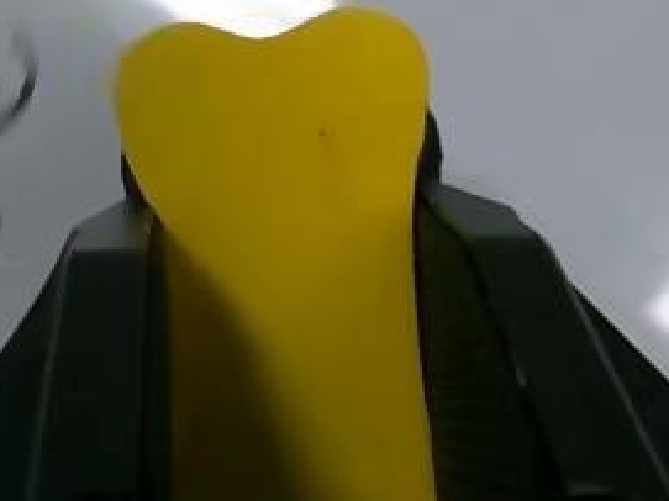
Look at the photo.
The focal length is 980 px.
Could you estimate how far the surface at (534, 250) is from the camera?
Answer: approx. 8.2 centimeters
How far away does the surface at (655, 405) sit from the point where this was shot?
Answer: approx. 7.2 centimeters
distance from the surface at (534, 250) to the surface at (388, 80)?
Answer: approx. 2.2 centimeters
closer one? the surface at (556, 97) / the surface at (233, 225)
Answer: the surface at (233, 225)
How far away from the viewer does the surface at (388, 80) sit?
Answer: approx. 9.2 centimeters
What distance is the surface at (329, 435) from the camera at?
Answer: approx. 9.0 centimeters
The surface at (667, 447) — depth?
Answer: approx. 7.0 centimeters
